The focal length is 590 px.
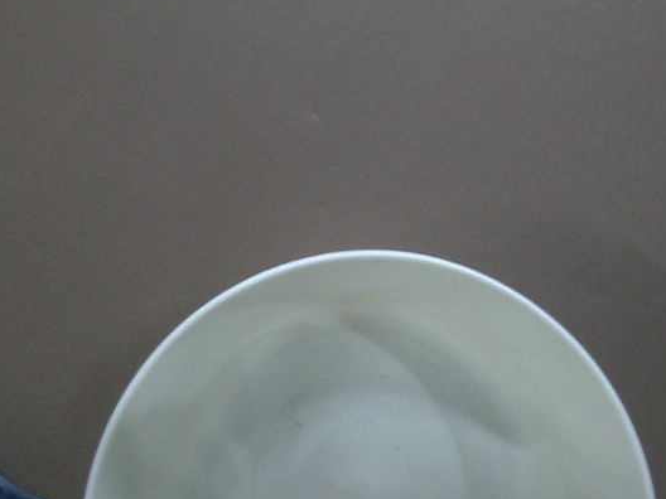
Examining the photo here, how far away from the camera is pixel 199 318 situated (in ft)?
0.490

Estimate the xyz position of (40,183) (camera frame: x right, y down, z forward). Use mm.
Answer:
(-88, -20, 178)

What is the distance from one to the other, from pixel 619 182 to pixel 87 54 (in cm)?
17.0

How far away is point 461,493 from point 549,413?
0.113 ft

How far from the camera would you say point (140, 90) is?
18.2 centimetres

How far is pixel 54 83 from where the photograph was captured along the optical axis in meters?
0.182

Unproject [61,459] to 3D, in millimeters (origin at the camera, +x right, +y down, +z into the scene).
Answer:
(-78, 60, 169)

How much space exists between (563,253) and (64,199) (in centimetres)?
15.2

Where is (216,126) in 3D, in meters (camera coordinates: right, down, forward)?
(-0.036, -0.038, 0.181)

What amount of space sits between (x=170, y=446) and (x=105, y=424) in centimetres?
3.2

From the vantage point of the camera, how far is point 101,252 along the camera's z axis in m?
0.176

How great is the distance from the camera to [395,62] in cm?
18.5

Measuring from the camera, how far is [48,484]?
168 millimetres

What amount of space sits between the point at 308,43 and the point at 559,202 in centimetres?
9.3

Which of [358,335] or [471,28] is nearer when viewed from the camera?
[358,335]

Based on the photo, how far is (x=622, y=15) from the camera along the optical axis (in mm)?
188

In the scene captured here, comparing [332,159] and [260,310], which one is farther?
[332,159]

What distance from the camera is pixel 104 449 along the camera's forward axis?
13.4 cm

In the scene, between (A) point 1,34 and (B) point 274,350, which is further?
(A) point 1,34

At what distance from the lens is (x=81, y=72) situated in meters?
0.183

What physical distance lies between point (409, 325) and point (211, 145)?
0.081 meters
